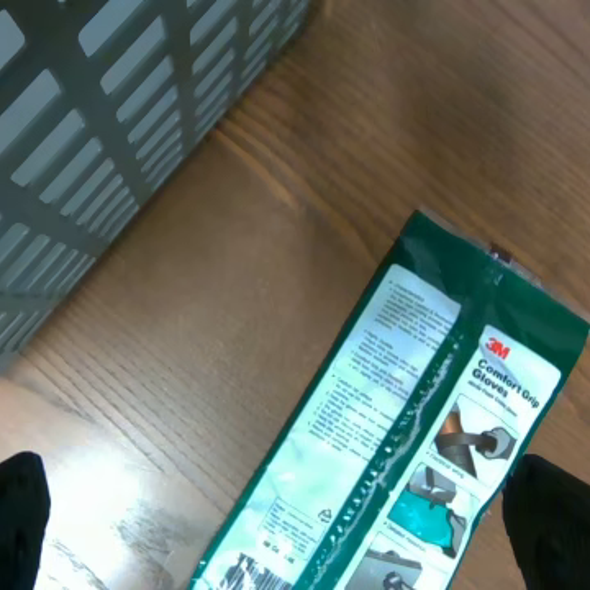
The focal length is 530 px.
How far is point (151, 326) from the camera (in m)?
0.334
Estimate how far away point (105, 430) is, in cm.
32.6
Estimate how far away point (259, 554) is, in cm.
31.1
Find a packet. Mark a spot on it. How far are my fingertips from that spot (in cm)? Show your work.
Where the fingertips would meet: pixel (267, 485), depth ≈ 9.5 cm
Packet: pixel (456, 349), depth ≈ 33.1 cm
Forward = object depth - fingertip depth = 33.1 - 9.5 = 23.6 cm
Right of the fingertips ≈ 11.5 cm
Down from the fingertips ≈ -0.1 cm
Straight-line distance = √(forward² + right² + down²) = √(23.6² + 11.5² + (-0.1)²) = 26.3 cm
